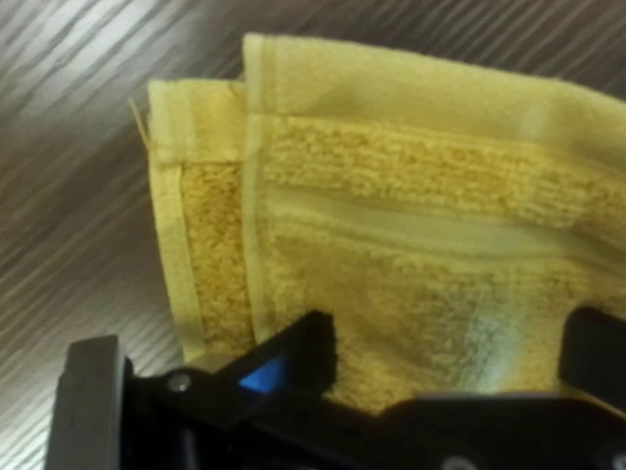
- From where this photo was taken, how far away is pixel 41,27?
(A) 6.2 cm (B) 13.4 cm
- B
- How much is the distance from pixel 88,88 to pixel 177,407?
(A) 96.2 cm (B) 9.4 cm (C) 20.4 cm (D) 44.2 cm
- B
- Pixel 177,407 and pixel 398,194: which one is nearer to the camera?
(A) pixel 398,194 (B) pixel 177,407
- B
- Estimate the camera's range to pixel 88,88.
(A) 28.5 cm (B) 13.8 cm
- B
- Taking 6 cm as the threshold, is pixel 246,186 beyond it from the camera?
(A) No (B) Yes
- B
- From pixel 398,194, how far is pixel 246,186?
(A) 4.2 cm (B) 6.8 cm
- A
